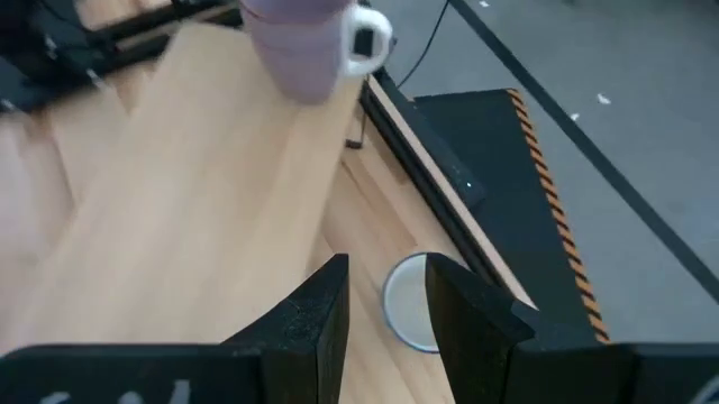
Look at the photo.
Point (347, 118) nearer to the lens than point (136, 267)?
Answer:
No
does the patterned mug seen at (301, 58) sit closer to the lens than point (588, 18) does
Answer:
Yes
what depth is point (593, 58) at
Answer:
Approx. 1771 millimetres
